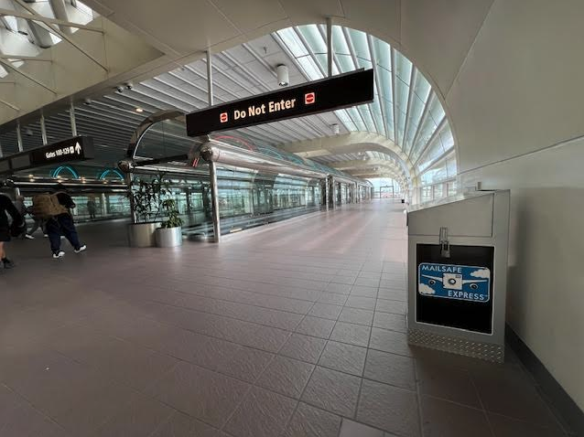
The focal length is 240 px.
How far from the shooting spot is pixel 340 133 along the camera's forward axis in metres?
11.9

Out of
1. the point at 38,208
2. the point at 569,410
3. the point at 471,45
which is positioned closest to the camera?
the point at 569,410

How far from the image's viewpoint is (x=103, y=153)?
44.1 feet

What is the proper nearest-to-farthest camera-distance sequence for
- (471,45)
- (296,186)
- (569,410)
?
1. (569,410)
2. (471,45)
3. (296,186)

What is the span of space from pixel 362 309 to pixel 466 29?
283cm

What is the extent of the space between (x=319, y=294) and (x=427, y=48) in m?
3.11

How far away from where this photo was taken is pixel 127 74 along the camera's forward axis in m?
4.52

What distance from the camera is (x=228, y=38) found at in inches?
140

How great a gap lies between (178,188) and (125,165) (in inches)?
115

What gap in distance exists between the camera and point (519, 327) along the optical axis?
179 cm

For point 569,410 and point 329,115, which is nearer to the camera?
point 569,410

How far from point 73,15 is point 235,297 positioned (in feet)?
22.9

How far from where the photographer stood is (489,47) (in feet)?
6.45

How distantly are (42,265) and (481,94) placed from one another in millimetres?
7645

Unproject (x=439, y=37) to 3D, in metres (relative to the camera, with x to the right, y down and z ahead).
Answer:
(1.51, -1.86, 2.46)

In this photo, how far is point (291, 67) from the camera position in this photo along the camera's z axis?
18.7 ft

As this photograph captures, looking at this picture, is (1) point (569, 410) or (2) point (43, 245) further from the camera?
(2) point (43, 245)

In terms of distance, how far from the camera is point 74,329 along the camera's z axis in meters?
2.33

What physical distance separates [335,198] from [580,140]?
21097 mm

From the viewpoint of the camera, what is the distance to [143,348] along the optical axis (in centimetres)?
199

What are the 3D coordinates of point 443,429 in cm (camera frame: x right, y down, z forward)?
(78, 109, 124)

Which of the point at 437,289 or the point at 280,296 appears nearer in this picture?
the point at 437,289

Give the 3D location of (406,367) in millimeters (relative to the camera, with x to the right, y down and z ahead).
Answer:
(809, 1054, 1692)
